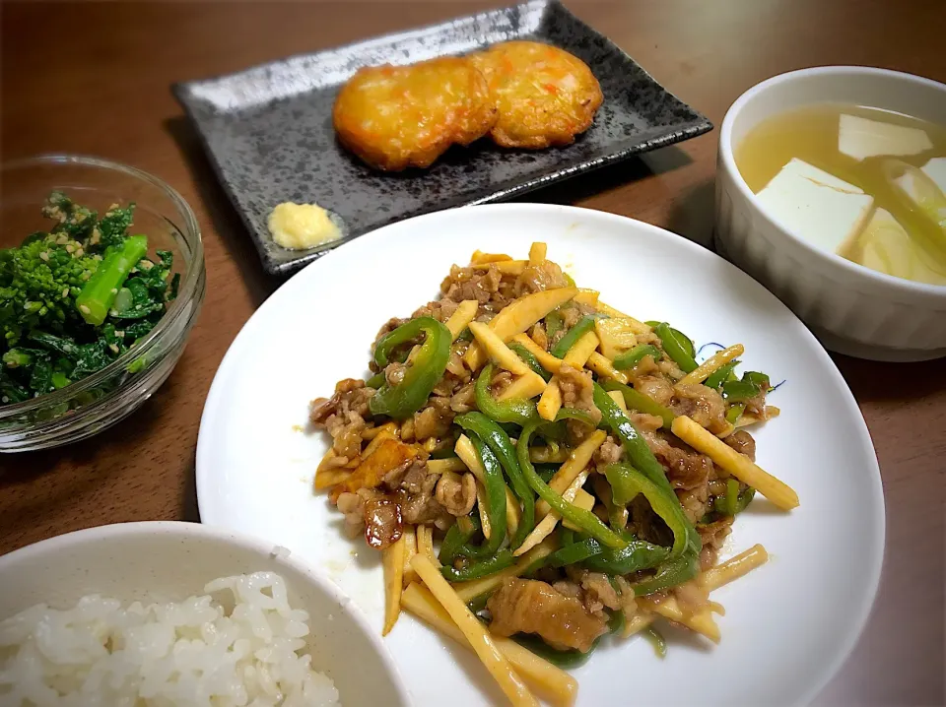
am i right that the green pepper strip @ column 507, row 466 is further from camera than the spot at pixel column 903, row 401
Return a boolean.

false

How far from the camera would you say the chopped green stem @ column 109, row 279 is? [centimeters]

Estimated at 28.5 cm.

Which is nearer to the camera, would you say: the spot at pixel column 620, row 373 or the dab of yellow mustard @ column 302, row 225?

The spot at pixel column 620, row 373, it seems.

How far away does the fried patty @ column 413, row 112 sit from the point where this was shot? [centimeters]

Approximately 37.9 cm.

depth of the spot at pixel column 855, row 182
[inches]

About 12.8 in from the camera.

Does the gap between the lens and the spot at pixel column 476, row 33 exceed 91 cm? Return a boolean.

false

